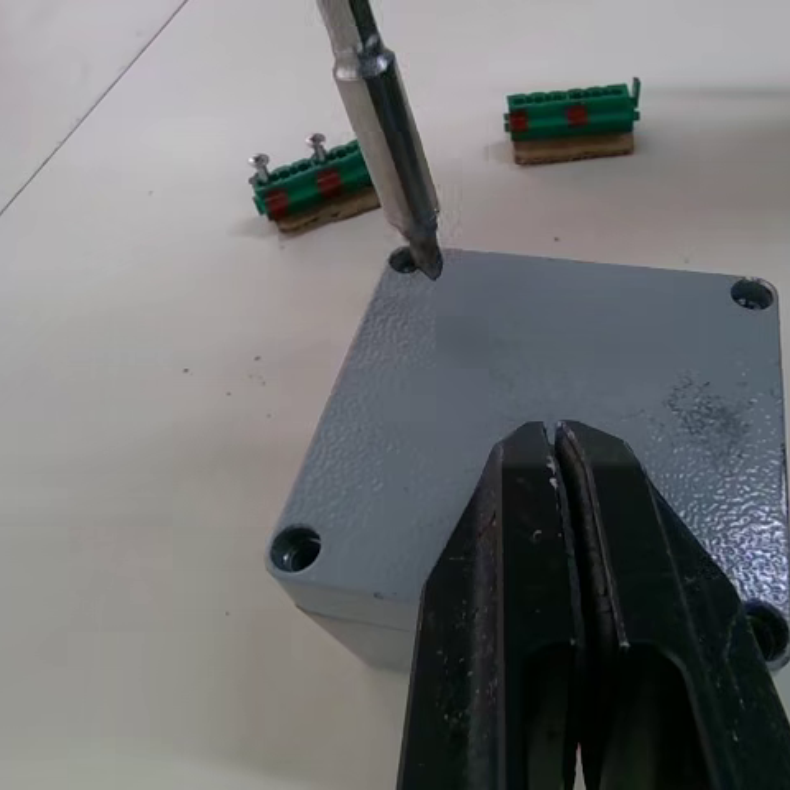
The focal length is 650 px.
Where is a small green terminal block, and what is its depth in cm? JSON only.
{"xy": [545, 124], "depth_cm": 22.2}
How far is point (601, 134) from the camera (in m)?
0.23
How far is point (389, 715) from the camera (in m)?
0.13
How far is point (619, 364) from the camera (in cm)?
11.1
